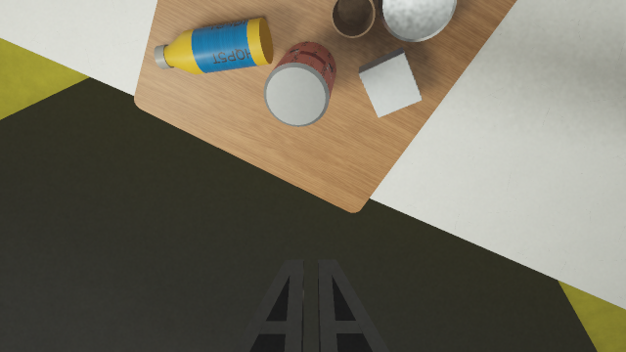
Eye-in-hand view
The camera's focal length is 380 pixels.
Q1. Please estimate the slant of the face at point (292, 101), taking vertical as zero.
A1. roughly 90°

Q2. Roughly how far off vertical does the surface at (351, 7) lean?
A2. roughly 90°

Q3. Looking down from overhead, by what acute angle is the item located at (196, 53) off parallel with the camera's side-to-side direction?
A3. roughly 10°

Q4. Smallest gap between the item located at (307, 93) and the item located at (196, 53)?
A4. roughly 1.0 cm

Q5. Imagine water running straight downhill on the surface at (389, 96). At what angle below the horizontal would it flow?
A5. roughly 0°

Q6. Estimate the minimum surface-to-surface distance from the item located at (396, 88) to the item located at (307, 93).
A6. roughly 3.0 cm

